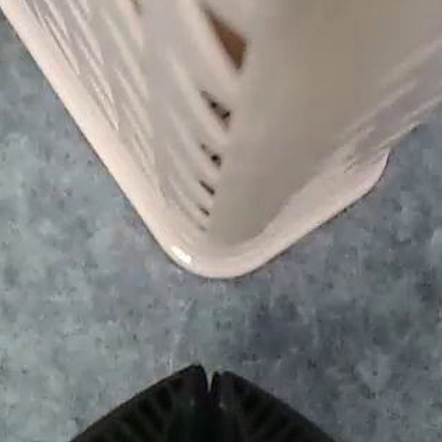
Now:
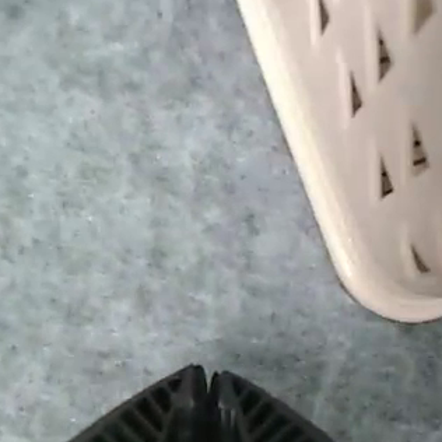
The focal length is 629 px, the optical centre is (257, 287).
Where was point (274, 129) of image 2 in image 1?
[86, 147]
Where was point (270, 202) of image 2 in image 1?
[96, 207]
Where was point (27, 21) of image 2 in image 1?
out of view
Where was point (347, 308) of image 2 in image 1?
[179, 278]
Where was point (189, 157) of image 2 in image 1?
[19, 187]
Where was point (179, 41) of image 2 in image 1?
out of view
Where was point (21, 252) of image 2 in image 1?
out of view
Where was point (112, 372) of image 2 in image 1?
out of view
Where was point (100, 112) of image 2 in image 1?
out of view
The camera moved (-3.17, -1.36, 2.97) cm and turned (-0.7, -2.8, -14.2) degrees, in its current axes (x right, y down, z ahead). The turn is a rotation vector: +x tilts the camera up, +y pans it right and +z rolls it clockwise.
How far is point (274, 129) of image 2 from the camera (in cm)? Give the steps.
In image 1: (86, 147)
Lens distortion: small
With the camera's turn undone = (86, 147) rotated by (0.7, 2.8, 14.2) degrees = (158, 107)
Disparity in x = 158 - 274 = -116 px
Pixels from centre = 158 - 257 = -99 px
Depth = (focal length * move right - pixels from centre * move ahead) / disparity = (629 * (-3.17) - (-99) * 2.97) / (-116) = (-1993.93 - (-294.03)) / (-116) = -1699.9 / (-116) = 14.7 cm
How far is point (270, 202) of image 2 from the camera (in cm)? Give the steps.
In image 1: (96, 207)
Lens distortion: small
With the camera's turn undone = (96, 207) rotated by (0.7, 2.8, 14.2) degrees = (153, 167)
Disparity in x = 153 - 270 = -117 px
Pixels from centre = 153 - 257 = -104 px
Depth = (focal length * move right - pixels from centre * move ahead) / disparity = (629 * (-3.17) - (-104) * 2.97) / (-117) = (-1993.93 - (-308.88)) / (-117) = -1685.05 / (-117) = 14.4 cm
